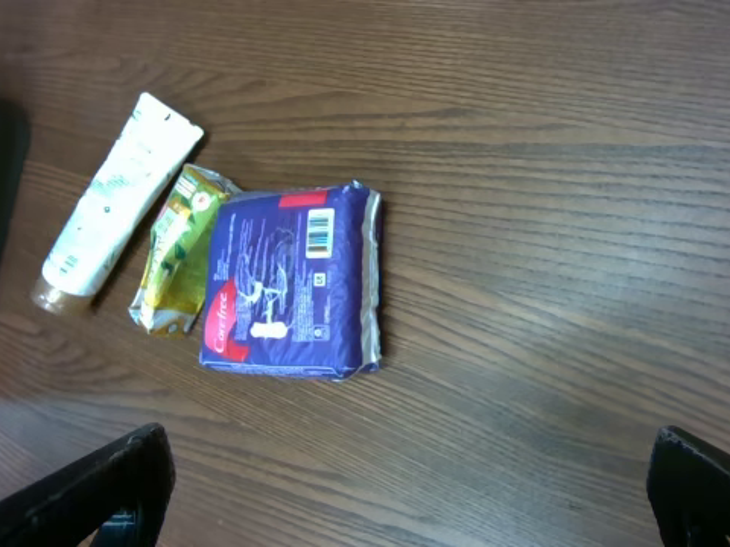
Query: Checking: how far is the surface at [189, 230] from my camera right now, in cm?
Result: 39.3 cm from the camera.
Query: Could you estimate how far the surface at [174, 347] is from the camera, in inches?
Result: The surface at [174, 347] sits about 17.7 in away.
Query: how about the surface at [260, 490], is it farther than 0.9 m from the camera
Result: nope
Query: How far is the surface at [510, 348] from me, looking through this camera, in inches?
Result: About 12.7 in from the camera.
